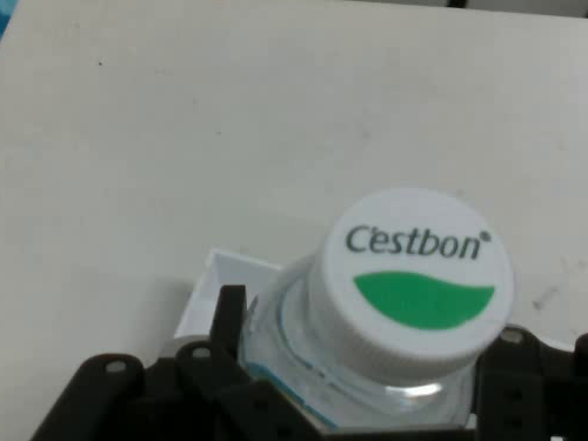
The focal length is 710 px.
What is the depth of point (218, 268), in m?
0.415
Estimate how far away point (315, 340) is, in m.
0.138
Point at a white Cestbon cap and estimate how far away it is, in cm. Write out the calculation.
Location: (412, 285)
Opposite edges: (327, 238), (494, 337)
Size in the image = sqrt((494 - 327)**2 + (337 - 238)**2) = 194 px
Physical size ~ 3.3 cm
Depth = focal length * physical size / size in the image = 710 * 3.3 / 194 = 12.1 cm
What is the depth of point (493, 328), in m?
0.122
